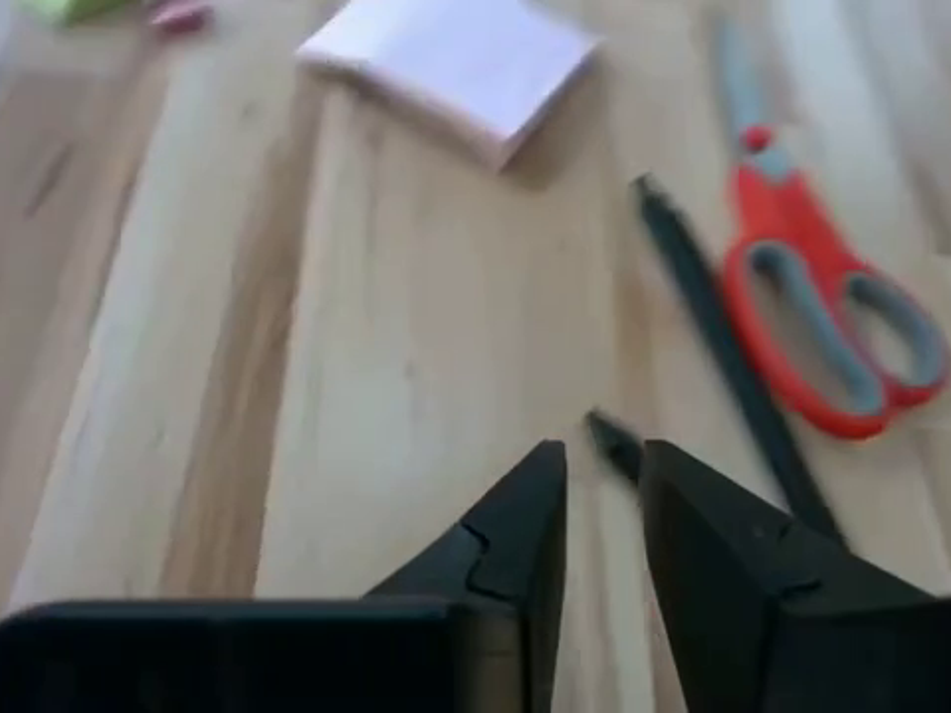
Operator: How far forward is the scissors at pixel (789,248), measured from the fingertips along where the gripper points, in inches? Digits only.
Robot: 4.4
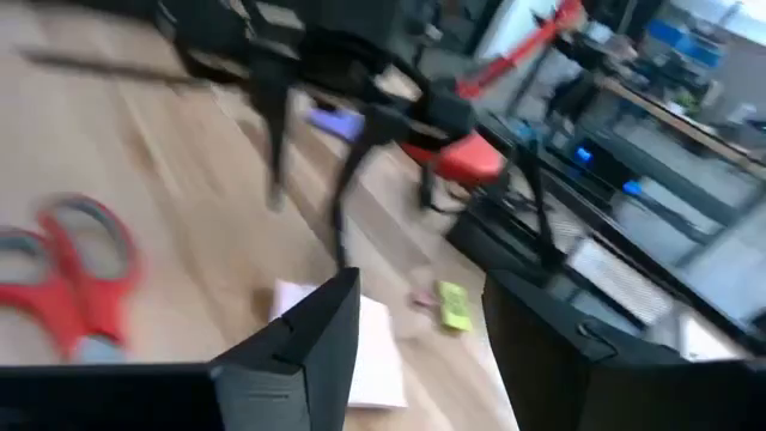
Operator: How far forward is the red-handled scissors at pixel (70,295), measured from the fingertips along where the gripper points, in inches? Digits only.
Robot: 2.7
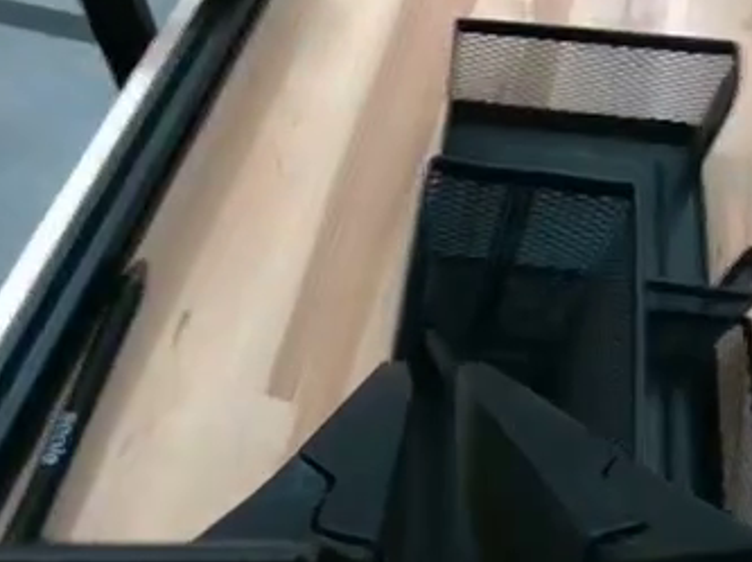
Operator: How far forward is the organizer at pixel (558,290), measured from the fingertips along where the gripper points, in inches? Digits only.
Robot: 5.1
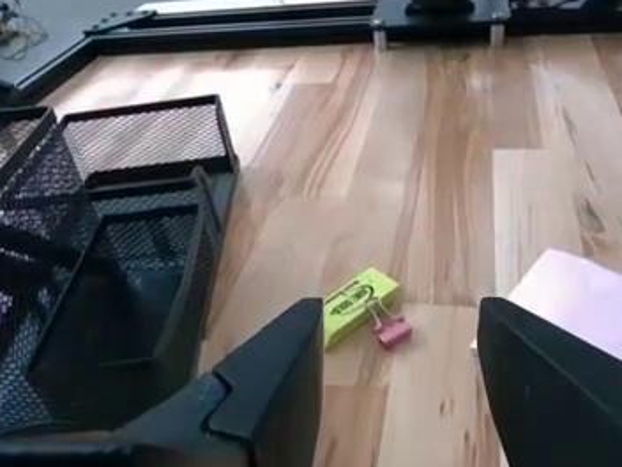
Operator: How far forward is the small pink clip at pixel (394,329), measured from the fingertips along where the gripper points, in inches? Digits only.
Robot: 5.2
